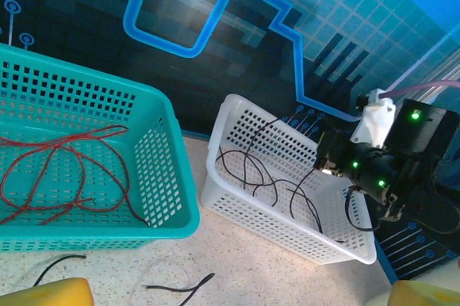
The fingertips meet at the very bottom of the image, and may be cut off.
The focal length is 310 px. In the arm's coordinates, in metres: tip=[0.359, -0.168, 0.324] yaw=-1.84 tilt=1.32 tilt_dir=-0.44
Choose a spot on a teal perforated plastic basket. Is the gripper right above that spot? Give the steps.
Teal perforated plastic basket: pixel (159, 168)
Where the gripper would land: below the picture
Error right in the picture ≈ 0.016 m
Error up in the picture ≈ 0.288 m
Picture right, in the arm's axes = (cos(yaw), sin(yaw)) = (cos(-1.84), sin(-1.84)) = (-0.266, -0.964)
Picture up, in the arm's axes = (-sin(yaw), cos(yaw)) = (0.964, -0.266)
Move = error right × picture right + error up × picture up = 0.016 × (-0.266, -0.964) + 0.288 × (0.964, -0.266) = (0.273, -0.092) m
New position = tip + move = (0.359, -0.168) + (0.273, -0.092) = (0.632, -0.260) m
Distance to move = √(0.273² + (-0.092)²) = 0.288 m
Lined up (within 0.02 m)? 0.288 ≥ 0.02, so no
